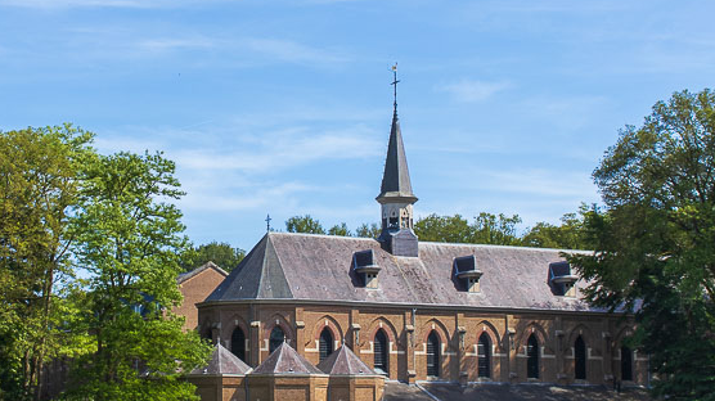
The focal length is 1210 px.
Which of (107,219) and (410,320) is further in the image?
(410,320)

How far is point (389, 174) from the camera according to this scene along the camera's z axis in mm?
67664

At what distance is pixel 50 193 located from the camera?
49.0m

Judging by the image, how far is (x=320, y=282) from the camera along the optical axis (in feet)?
201

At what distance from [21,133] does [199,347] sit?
12.2 metres

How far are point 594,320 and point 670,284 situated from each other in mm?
12379

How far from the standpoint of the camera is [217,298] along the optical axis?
59.7m

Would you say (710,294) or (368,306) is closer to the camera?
(710,294)

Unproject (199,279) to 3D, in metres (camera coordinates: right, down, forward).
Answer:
(-9.24, 4.65, 70.77)

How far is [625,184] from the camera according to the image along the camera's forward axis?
52.2 meters

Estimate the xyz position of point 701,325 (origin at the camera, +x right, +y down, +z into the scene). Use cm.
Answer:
(1507, 551, 5487)

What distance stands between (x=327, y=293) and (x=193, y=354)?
10.8m

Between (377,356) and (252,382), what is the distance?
31.6ft

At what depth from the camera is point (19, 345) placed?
4577cm

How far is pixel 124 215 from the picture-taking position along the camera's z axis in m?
50.5

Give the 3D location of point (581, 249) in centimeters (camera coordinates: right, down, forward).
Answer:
(1400, 309, 7748)

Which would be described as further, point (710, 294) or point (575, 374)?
point (575, 374)

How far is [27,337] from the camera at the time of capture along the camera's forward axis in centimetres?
4641

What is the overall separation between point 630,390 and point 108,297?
3104 cm

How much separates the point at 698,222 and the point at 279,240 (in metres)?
21.1

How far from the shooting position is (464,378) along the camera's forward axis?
64044 millimetres
